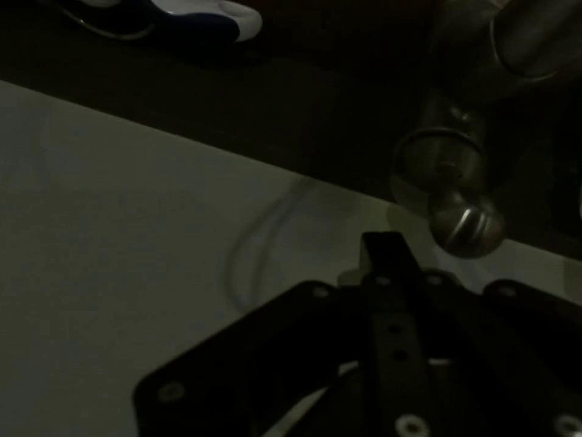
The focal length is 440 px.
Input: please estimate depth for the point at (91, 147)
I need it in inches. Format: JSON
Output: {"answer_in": 14.6}
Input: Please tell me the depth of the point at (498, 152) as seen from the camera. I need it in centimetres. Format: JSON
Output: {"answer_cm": 34.9}
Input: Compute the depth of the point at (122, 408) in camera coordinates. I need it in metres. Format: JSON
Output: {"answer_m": 0.081}
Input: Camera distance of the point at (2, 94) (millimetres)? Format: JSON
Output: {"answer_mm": 395}
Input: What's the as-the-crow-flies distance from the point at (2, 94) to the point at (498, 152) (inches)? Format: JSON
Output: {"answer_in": 16.6}
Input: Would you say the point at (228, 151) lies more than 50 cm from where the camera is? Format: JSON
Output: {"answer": false}
